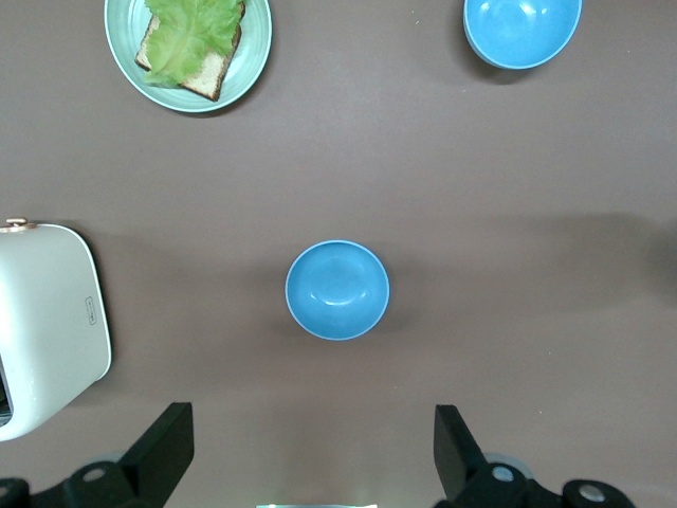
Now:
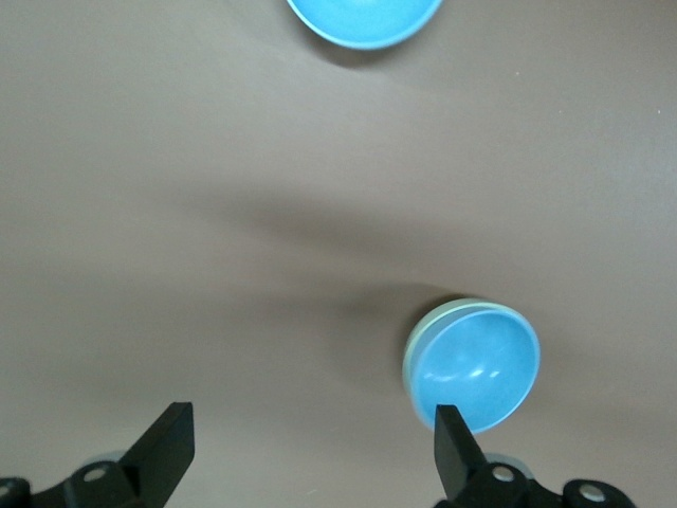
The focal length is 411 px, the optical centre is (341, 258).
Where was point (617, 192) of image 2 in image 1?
out of view
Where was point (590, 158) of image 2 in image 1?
out of view
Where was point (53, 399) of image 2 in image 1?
[341, 372]
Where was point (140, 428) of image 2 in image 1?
[404, 382]
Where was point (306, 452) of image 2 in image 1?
[532, 377]
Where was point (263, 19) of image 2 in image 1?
[451, 64]
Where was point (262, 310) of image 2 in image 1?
[482, 267]
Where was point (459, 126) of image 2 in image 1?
[599, 94]
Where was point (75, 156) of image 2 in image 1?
[342, 187]
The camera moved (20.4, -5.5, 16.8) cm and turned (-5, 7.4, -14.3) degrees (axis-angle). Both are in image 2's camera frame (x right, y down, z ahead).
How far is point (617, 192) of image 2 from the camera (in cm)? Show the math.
Same point in image 1: out of view, so can't triangulate
Depth ≈ 41.5 cm
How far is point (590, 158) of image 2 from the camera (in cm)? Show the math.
Same point in image 1: out of view, so can't triangulate
Depth ≈ 40.2 cm
